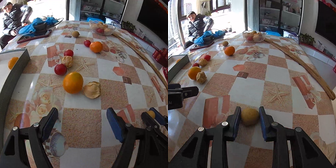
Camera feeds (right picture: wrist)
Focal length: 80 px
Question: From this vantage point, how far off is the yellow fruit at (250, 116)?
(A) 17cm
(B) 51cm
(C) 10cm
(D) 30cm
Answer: (C)

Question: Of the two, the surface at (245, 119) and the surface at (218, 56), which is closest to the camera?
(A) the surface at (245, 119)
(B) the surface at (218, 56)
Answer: (A)

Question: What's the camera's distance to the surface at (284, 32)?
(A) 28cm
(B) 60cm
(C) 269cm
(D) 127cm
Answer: (D)

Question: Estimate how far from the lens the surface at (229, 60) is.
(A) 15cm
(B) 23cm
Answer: (B)

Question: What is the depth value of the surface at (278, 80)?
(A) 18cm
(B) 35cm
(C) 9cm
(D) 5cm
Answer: (A)

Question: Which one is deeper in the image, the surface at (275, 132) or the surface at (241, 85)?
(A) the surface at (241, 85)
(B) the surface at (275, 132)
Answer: (A)

